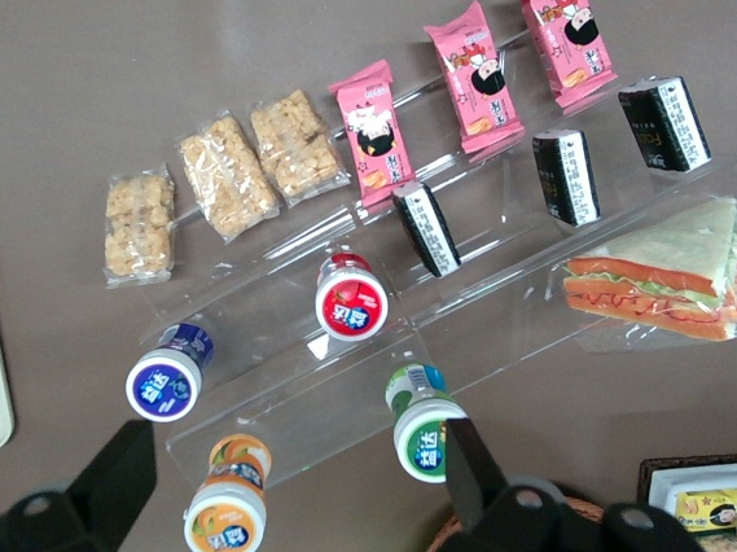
Query: Poking the orange-lidded bottle near (227, 504) so it drifts toward the green gum: right or left side, as the camera sees it?
Result: Left
Query: Panning a tight window horizontally from the green gum toward the orange-lidded bottle near (227, 504): is that a pan to the right or left?
Result: Left
